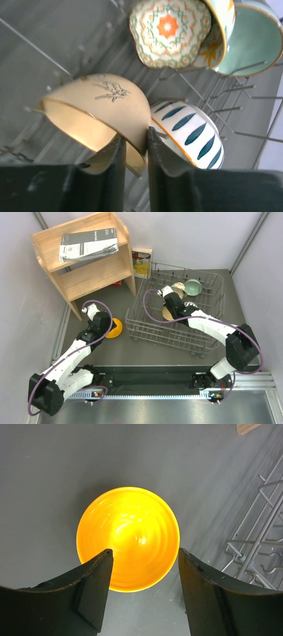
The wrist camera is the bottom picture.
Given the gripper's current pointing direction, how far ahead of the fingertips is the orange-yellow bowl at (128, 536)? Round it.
7 centimeters
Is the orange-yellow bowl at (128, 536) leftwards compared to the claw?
yes
